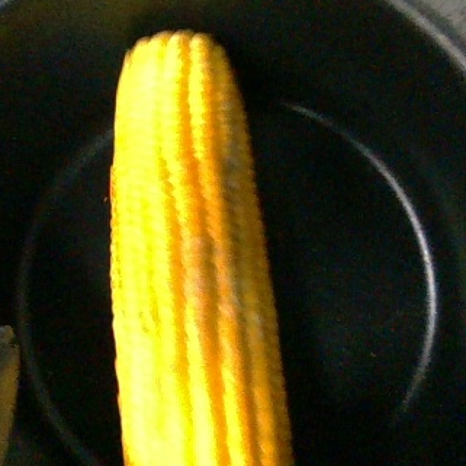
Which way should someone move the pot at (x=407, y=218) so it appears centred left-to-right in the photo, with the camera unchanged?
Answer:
Left.
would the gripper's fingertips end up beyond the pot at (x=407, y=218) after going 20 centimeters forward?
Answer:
Yes.
